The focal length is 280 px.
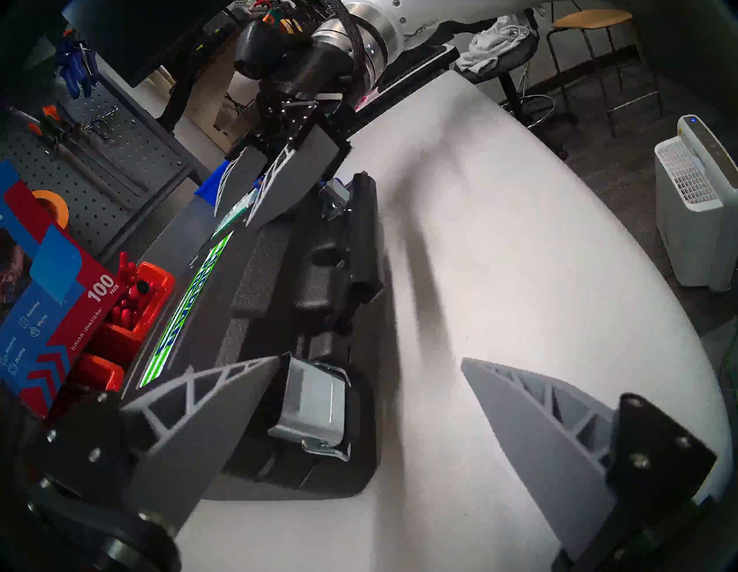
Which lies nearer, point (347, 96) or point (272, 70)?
point (272, 70)

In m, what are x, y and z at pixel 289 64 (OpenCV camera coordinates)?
(-0.063, -0.178, 0.199)

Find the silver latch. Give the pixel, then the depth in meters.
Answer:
[313, 410], 0.117 meters

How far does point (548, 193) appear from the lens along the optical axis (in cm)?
20.6

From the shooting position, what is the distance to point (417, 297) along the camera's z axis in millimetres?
225

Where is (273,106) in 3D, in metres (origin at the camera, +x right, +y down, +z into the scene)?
(-0.081, -0.155, 0.221)

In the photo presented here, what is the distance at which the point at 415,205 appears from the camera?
12.19 inches

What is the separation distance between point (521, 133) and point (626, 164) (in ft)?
4.815

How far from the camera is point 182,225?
0.559 metres

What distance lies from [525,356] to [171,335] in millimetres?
227

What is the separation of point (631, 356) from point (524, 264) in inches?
3.43

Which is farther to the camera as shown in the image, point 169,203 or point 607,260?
point 169,203

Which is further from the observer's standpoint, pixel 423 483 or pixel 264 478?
pixel 423 483

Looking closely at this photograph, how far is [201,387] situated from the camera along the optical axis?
79 mm

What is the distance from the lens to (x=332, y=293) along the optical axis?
0.155 metres

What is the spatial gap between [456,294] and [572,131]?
199.1 centimetres

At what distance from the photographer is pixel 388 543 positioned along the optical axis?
0.128 m

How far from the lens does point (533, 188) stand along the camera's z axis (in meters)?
0.218
